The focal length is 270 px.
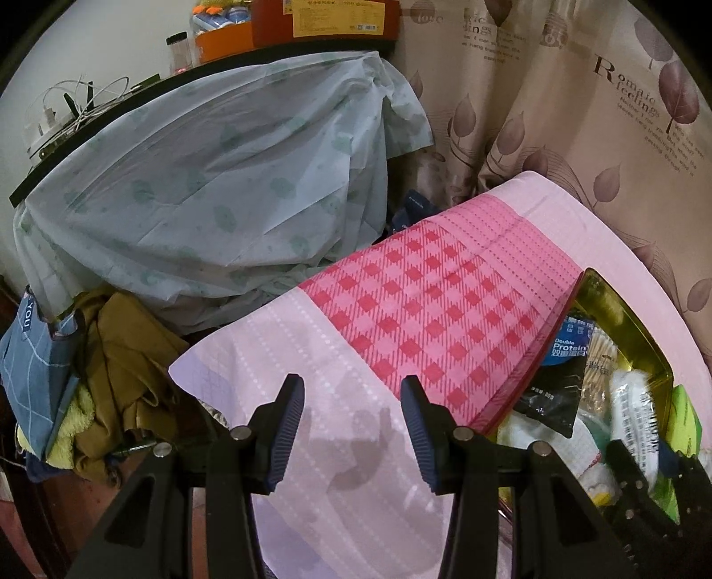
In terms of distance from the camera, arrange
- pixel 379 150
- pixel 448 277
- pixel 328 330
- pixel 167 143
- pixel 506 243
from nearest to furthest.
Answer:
pixel 328 330 → pixel 448 277 → pixel 506 243 → pixel 167 143 → pixel 379 150

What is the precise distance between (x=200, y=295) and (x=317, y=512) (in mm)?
595

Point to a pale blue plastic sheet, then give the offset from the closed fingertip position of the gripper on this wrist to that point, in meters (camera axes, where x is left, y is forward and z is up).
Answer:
(200, 200), offset (0.317, 0.352, 0.258)

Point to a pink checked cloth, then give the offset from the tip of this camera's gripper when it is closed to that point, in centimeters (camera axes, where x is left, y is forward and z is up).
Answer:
(422,302), offset (-6.0, 9.1, 3.8)

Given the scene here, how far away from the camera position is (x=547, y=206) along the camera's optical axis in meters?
0.326

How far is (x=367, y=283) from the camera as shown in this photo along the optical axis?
231 millimetres

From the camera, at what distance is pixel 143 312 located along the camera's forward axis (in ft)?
1.533

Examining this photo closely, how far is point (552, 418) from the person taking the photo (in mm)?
120

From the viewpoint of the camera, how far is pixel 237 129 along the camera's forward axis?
1.396ft

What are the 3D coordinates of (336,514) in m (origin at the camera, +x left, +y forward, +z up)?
(0.009, 0.134, -0.130)

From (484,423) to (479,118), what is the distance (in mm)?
500

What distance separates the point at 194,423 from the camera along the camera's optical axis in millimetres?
439

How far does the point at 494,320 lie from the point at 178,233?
584 mm

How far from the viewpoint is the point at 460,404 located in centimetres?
17.5

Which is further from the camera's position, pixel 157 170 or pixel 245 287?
pixel 245 287

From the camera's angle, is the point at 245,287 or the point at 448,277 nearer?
the point at 448,277

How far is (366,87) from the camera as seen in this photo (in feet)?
1.550

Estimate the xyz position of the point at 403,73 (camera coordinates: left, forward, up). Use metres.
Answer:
(-0.137, 0.510, 0.605)

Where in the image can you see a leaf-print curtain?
(579,111)

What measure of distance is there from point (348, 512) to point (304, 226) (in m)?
0.594

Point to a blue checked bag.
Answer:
(31, 356)
